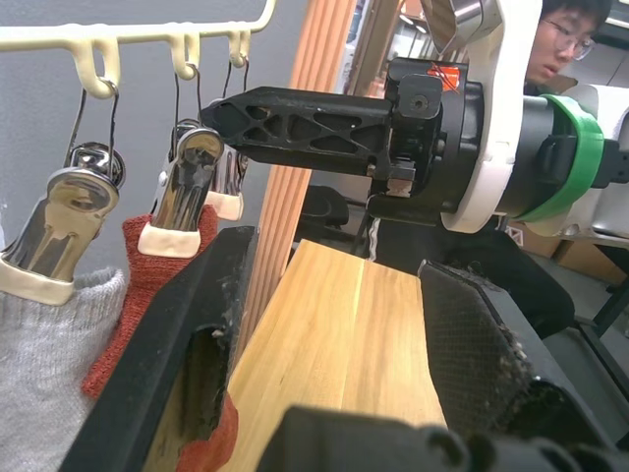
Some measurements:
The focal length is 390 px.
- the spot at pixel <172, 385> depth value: 56 millimetres
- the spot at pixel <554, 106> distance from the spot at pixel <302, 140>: 88 millimetres
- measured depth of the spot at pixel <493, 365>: 68 millimetres
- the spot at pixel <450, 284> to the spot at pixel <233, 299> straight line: 50 millimetres
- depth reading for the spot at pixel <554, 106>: 132 millimetres
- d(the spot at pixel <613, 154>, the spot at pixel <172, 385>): 148 millimetres
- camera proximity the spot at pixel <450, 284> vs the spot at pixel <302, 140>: the spot at pixel <450, 284>
